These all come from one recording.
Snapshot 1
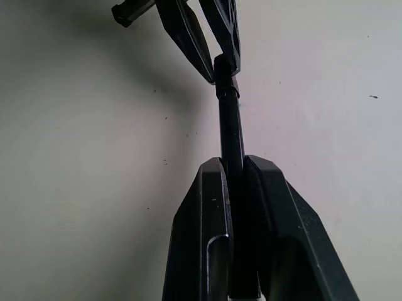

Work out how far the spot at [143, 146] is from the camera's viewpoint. Roughly 12.8 cm.
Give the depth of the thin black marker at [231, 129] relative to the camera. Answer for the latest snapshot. Roughly 10.1 cm.
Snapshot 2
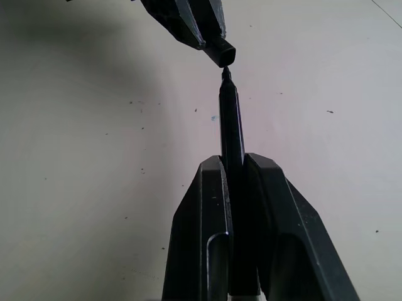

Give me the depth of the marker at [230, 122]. Roughly 9.6 cm.
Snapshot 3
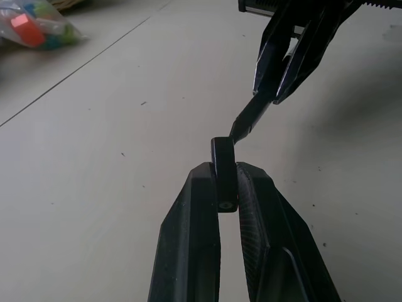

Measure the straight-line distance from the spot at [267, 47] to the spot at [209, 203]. Roughly 10.9 cm.
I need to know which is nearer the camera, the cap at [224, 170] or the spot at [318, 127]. The cap at [224, 170].
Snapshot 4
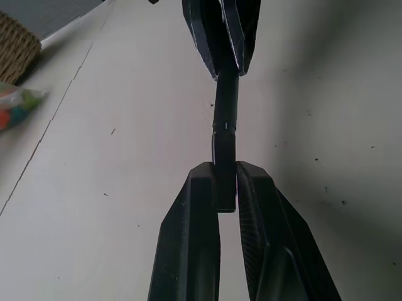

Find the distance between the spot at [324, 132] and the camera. Roughly 10.9 cm.
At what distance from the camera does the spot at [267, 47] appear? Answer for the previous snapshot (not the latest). Roughly 14.1 cm.
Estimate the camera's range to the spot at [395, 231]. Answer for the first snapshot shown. Roughly 10.9 cm.
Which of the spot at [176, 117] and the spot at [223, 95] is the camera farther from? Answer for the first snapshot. The spot at [176, 117].
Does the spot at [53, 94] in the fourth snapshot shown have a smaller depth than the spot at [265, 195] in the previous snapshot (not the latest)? Nope.
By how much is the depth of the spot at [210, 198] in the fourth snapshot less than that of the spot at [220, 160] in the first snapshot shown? 2.6 cm.
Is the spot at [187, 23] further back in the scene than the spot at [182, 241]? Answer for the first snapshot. Yep.
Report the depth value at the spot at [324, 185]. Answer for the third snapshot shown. Roughly 13.8 cm.
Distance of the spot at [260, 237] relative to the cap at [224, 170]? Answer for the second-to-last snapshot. Roughly 3.7 cm.
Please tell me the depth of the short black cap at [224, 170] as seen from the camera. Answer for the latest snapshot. Roughly 10.0 cm.
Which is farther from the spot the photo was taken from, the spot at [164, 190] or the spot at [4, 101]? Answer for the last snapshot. The spot at [4, 101].
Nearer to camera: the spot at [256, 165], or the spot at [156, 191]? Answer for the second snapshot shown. The spot at [256, 165].
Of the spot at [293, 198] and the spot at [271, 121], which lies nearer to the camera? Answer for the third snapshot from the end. The spot at [293, 198].
